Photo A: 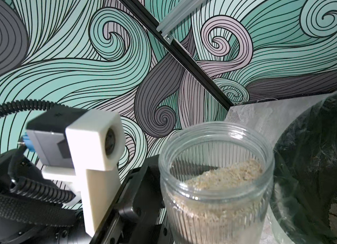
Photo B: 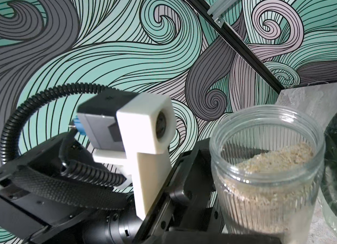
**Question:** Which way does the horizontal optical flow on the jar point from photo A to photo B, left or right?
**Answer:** right

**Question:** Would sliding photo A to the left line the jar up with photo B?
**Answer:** no

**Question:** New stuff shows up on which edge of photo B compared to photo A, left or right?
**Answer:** left

